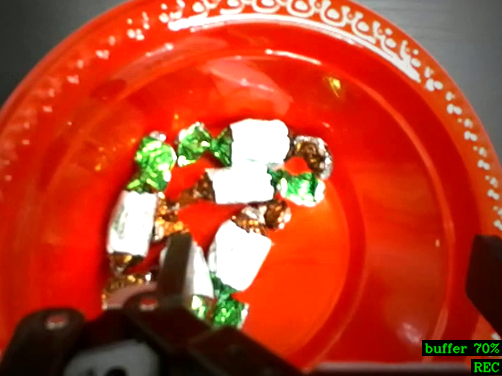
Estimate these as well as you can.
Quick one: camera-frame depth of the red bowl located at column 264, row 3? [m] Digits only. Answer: 0.148
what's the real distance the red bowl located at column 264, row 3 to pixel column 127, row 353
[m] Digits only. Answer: 0.102
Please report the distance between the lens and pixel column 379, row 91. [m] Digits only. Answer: 0.175
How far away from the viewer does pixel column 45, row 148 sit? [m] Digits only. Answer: 0.138
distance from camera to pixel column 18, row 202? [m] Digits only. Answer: 0.135
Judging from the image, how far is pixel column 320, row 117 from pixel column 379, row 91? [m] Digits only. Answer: 0.025
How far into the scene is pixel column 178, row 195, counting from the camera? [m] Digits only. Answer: 0.185
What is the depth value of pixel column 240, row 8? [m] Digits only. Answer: 0.146
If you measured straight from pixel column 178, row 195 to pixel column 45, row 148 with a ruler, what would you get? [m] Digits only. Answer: 0.057
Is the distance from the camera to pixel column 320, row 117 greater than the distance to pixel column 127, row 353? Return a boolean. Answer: true
